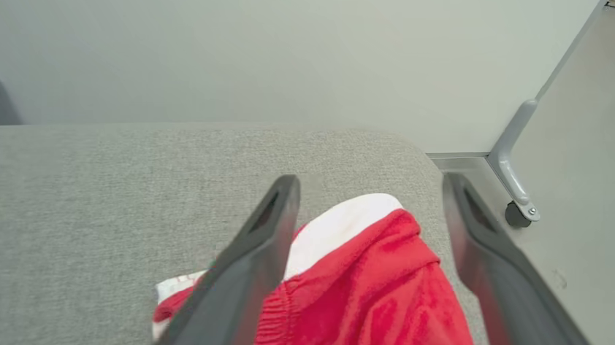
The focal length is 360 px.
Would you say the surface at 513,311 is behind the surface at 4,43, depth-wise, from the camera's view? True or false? False.
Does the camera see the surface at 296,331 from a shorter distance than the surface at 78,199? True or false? True.
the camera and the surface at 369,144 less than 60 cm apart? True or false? True.
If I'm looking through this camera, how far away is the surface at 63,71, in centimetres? Around 54.0 cm.
